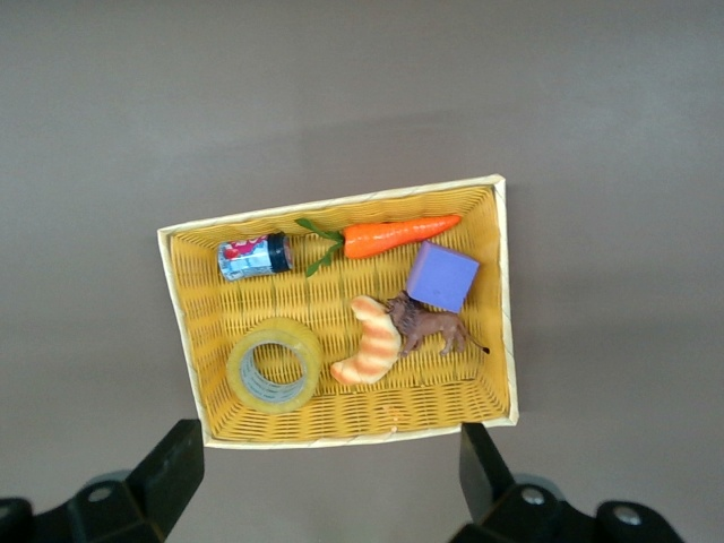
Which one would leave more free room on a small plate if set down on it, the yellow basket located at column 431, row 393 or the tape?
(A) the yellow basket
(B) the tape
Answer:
B
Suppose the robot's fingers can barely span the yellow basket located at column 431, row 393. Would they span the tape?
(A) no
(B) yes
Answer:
B
